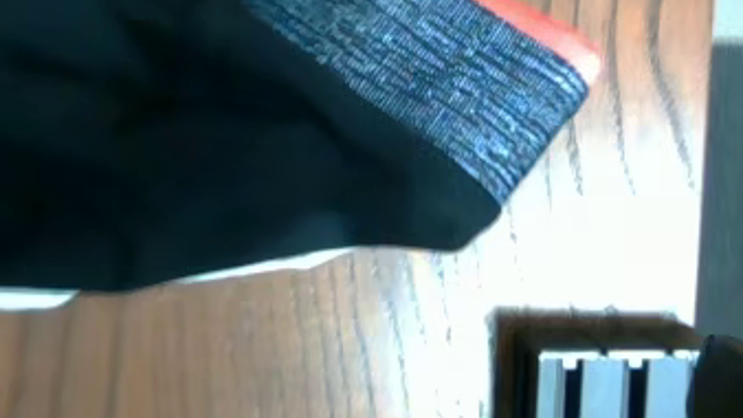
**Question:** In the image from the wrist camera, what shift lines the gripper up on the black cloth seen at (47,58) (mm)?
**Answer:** Left: 72 mm, then up: 14 mm

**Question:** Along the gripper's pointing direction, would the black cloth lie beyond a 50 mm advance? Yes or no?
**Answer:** Yes

